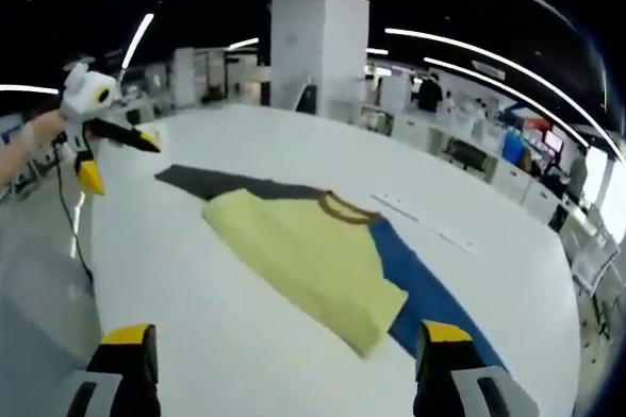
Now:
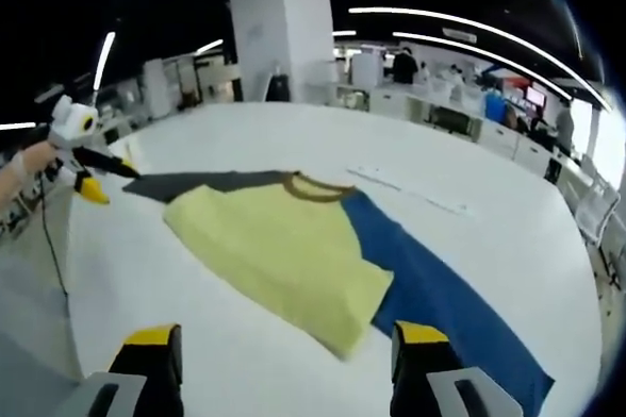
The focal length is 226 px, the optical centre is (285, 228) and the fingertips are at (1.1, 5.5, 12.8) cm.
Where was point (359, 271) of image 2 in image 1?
[380, 288]
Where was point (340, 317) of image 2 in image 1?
[364, 324]
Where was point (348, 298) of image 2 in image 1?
[370, 309]
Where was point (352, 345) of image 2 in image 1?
[372, 347]
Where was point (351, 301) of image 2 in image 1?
[373, 312]
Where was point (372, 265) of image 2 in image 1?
[391, 284]
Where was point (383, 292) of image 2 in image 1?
[399, 308]
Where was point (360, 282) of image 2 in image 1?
[380, 297]
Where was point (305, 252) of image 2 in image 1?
[335, 266]
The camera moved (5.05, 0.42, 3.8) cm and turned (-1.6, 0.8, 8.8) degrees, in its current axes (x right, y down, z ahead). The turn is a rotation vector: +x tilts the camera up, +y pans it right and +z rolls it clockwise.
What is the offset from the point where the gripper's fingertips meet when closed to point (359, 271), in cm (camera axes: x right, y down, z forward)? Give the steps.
In image 1: (380, 288)
Lens distortion: too large to triangulate
Estimated depth ≈ 24.0 cm
Right of the camera ≈ 8.2 cm
Down from the camera ≈ 4.8 cm
From the fingertips = (right, down, depth) - fingertips = (8.2, 4.8, 24.0) - (1.1, 5.5, 12.8) = (7.1, -0.7, 11.2) cm
Would closing now pinch that exact spot? no
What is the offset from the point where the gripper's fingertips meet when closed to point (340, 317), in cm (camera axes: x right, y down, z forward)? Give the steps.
In image 1: (364, 324)
Lens distortion: too large to triangulate
Estimated depth ≈ 19.9 cm
Right of the camera ≈ 5.2 cm
Down from the camera ≈ 8.5 cm
From the fingertips = (right, down, depth) - fingertips = (5.2, 8.5, 19.9) - (1.1, 5.5, 12.8) = (4.1, 3.0, 7.1) cm
Would closing now pinch that exact spot? no
